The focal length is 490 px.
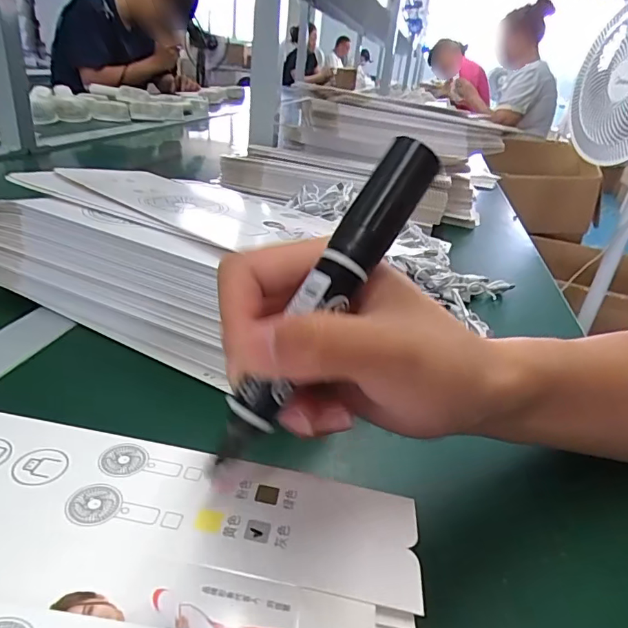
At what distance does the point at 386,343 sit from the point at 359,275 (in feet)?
0.084

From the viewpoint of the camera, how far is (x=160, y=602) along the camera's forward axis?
136 millimetres

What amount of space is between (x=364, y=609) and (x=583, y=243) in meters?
1.944

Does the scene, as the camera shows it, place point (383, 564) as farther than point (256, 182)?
No

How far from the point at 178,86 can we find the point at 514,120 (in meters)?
1.392

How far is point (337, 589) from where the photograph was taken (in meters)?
0.149

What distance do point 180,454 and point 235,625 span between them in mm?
67

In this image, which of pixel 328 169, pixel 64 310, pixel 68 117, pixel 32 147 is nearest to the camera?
pixel 64 310

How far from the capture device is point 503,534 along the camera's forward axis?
0.838 ft

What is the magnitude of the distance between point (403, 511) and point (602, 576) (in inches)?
4.65

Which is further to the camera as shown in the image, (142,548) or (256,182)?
(256,182)

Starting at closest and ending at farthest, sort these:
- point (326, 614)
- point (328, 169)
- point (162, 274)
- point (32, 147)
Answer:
point (326, 614), point (162, 274), point (328, 169), point (32, 147)

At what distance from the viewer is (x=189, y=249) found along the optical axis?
30.7cm

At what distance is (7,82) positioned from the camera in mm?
828

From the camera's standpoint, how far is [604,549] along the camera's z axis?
23.9 centimetres

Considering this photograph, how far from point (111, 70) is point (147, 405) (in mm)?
1667

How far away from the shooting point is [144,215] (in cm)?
34.4

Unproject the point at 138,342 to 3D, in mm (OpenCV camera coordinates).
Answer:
(-119, 19, 336)

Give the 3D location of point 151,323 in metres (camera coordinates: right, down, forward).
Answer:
(-0.107, 0.006, 0.326)

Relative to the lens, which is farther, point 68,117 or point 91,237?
point 68,117

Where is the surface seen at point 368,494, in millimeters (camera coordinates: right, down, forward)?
(20, 67, 184)

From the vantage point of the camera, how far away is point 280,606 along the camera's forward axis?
14.1cm

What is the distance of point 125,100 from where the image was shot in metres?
1.265
